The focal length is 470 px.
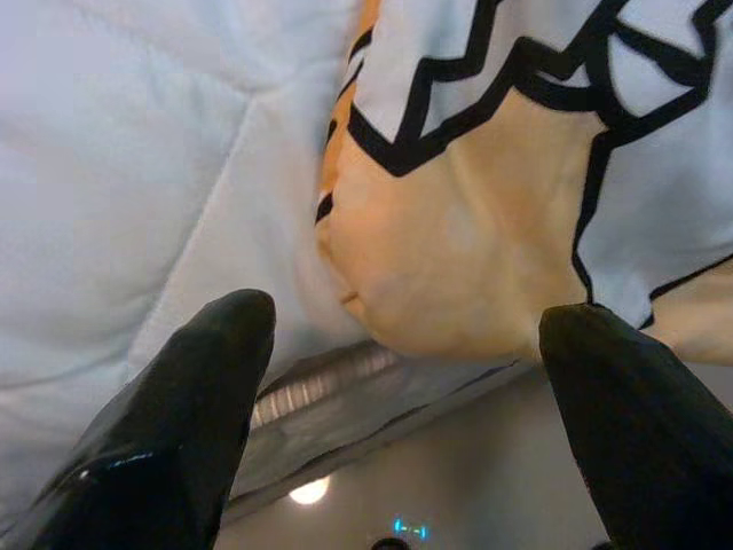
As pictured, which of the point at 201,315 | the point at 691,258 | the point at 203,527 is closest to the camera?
the point at 203,527

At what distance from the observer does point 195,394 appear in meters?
0.064

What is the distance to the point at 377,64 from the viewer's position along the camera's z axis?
0.117m

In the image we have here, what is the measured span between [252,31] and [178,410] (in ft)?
0.332

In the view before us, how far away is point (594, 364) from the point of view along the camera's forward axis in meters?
0.079

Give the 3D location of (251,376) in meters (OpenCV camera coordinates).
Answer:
(-0.022, 0.018, 0.085)

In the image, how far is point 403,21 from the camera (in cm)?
11.6

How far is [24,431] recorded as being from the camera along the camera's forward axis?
126 millimetres

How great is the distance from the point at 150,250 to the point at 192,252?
0.41 inches

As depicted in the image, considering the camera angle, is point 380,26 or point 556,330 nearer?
point 556,330

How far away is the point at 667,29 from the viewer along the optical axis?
0.112 metres

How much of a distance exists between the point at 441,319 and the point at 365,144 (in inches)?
2.04

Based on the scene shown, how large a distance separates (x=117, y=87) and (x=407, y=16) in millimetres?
74

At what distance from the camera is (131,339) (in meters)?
0.125

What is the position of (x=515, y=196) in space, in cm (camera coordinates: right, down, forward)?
(3.9, -2.2, 12.6)

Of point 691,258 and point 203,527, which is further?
point 691,258

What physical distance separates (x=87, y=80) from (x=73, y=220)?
0.112ft

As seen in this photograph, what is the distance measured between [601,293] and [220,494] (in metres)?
0.130

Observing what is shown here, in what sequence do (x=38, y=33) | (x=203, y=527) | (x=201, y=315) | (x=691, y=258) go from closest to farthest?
(x=203, y=527)
(x=201, y=315)
(x=38, y=33)
(x=691, y=258)

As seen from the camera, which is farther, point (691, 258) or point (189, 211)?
point (691, 258)

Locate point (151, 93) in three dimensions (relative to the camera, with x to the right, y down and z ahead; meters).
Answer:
(-0.055, -0.046, 0.115)

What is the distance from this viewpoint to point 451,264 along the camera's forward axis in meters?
0.125

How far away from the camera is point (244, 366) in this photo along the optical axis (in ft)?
0.263
